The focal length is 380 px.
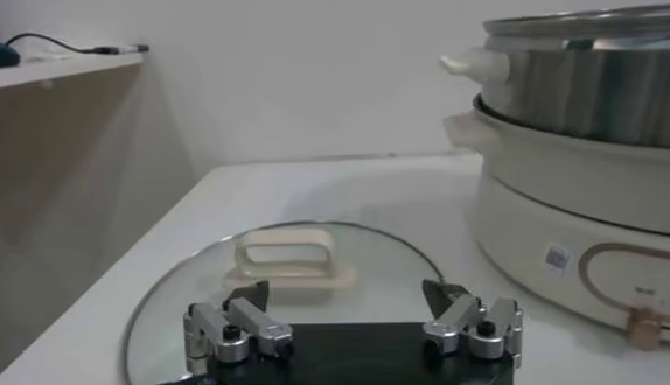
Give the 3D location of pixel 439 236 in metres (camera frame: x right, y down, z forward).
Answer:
(0.118, 0.050, 0.437)

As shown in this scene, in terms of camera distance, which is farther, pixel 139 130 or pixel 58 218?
pixel 58 218

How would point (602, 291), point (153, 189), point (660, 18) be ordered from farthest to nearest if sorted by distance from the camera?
point (153, 189)
point (602, 291)
point (660, 18)

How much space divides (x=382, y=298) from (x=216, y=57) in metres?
0.506

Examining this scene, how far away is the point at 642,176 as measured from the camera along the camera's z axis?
0.241m

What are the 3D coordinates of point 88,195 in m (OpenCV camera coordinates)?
(-0.499, 0.006, 0.759)

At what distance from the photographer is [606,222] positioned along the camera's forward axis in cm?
26.9

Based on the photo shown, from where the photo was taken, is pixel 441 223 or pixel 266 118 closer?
pixel 441 223

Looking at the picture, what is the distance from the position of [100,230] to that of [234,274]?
0.588 meters

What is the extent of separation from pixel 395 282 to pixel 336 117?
0.381 meters

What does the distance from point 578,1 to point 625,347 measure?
1.675 ft

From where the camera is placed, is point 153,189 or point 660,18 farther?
point 153,189

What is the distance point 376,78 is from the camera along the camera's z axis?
2.098ft

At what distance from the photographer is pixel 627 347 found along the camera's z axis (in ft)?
0.915

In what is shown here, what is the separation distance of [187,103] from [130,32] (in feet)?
0.478

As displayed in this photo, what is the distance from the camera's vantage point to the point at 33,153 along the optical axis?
2.401 feet

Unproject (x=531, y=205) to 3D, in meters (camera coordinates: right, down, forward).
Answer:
(0.157, 0.011, 0.308)

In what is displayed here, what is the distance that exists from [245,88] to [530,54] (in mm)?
494

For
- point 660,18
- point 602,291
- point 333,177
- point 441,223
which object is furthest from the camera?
point 333,177

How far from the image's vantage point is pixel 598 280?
0.913 feet

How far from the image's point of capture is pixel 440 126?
0.661 meters

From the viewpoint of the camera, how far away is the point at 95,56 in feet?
1.826

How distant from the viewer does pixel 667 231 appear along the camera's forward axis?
246 millimetres
